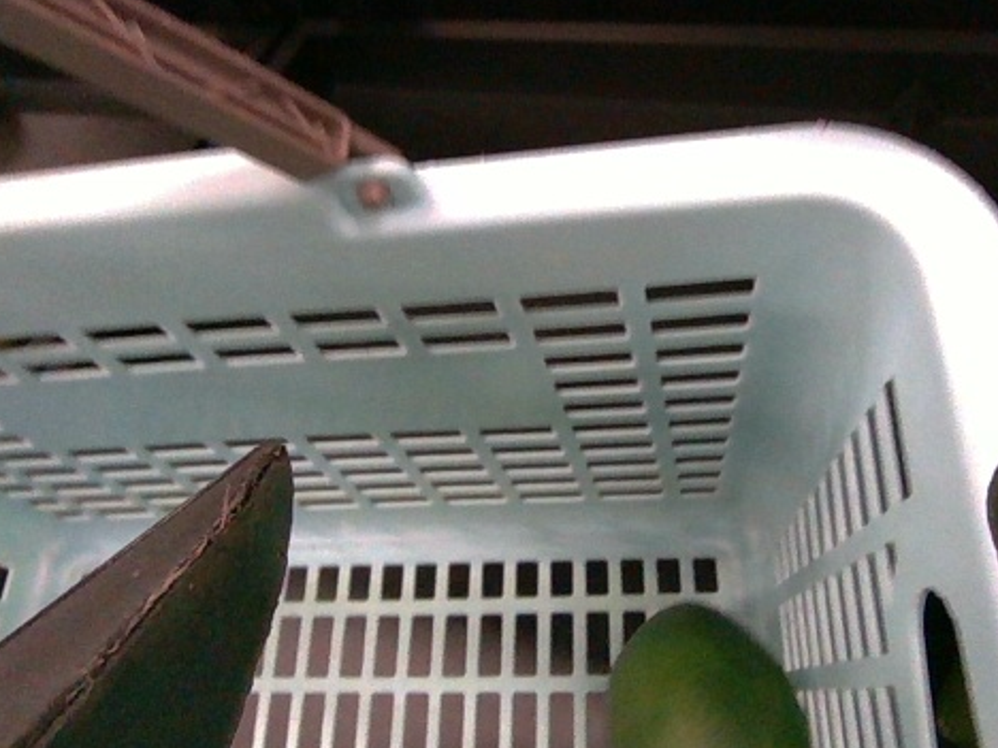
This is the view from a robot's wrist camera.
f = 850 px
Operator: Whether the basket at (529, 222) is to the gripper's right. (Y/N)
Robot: N
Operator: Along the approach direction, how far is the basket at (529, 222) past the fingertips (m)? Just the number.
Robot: 0.086
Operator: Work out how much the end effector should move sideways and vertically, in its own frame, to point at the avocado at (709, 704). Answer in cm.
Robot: right 3.5, then down 17.7
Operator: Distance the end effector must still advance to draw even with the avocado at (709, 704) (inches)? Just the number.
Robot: 3.5
